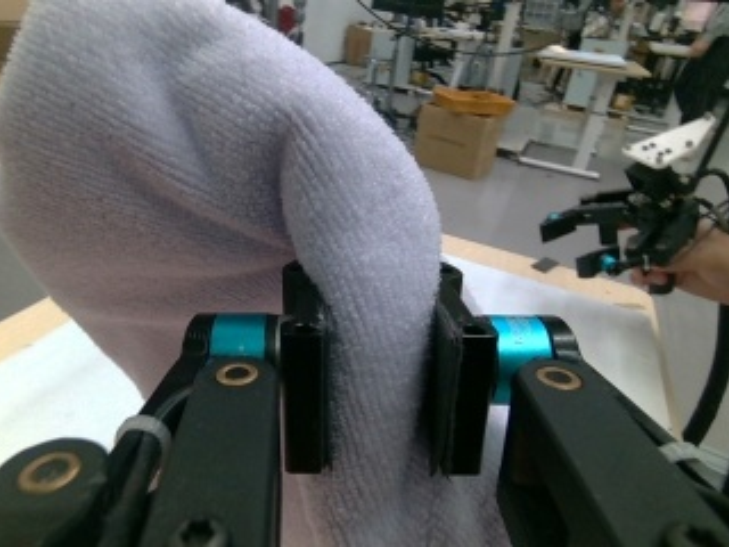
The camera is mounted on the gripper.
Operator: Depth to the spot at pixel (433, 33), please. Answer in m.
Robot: 3.61 m
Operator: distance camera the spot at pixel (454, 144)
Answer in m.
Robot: 2.93 m
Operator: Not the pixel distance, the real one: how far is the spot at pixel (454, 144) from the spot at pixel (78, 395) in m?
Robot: 2.81 m
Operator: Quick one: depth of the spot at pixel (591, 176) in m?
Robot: 3.30 m
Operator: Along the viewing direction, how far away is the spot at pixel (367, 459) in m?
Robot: 0.08 m
